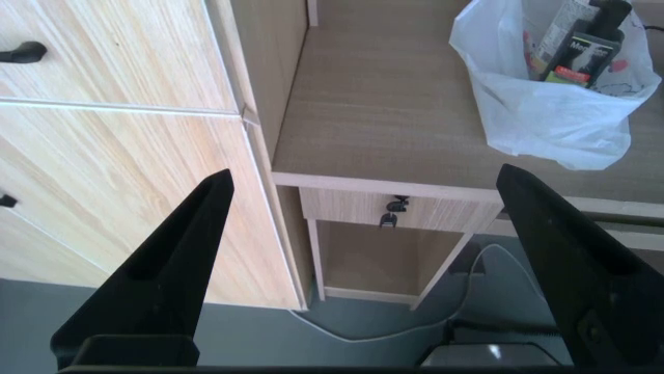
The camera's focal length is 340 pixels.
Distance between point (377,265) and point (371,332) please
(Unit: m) 0.193 m
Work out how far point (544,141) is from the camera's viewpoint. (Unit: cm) 39.5 cm
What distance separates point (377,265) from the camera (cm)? 96.2 cm
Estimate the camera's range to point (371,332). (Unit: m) 0.977 m
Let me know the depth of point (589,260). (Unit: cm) 8.5 cm
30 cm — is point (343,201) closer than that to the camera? no
